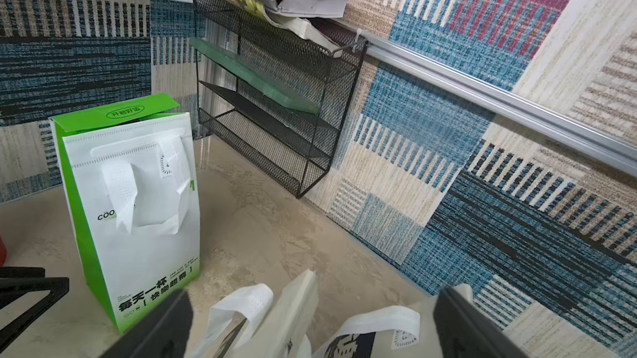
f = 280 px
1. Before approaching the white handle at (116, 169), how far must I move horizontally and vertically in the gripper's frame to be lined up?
Left: 20.5 centimeters, down: 5.5 centimeters.
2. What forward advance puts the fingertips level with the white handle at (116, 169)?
About 18.3 centimeters.
